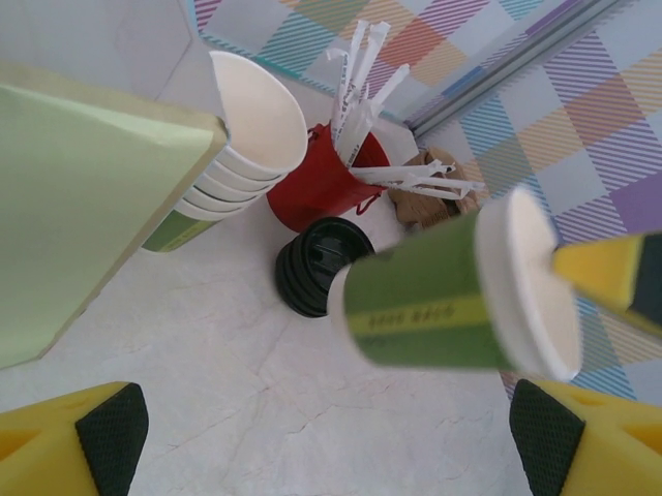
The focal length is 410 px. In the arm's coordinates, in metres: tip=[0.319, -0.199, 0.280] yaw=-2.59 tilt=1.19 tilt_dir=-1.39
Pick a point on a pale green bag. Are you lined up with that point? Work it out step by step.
Pale green bag: at (83, 207)
Going straight down, the gripper lands at: (47, 477)
Gap right in the image ≈ -0.057 m, after correcting for the viewing angle (in raw pixels, the point is right of the landing spot)
Gap up in the image ≈ 0.046 m
Image right, in the arm's axes = (cos(yaw), sin(yaw)) = (cos(-2.59), sin(-2.59)) = (-0.852, -0.524)
Image up, in the arm's axes = (-sin(yaw), cos(yaw)) = (0.524, -0.852)
Move = gap right × image right + gap up × image up = -0.057 × (-0.852, -0.524) + 0.046 × (0.524, -0.852) = (0.073, -0.009) m
New position = tip + move = (0.319, -0.199) + (0.073, -0.009) = (0.392, -0.208) m
Length of the move = √(0.073² + (-0.009)²) = 0.074 m
Lined up (within 0.02 m)? 0.074 ≥ 0.02, so no
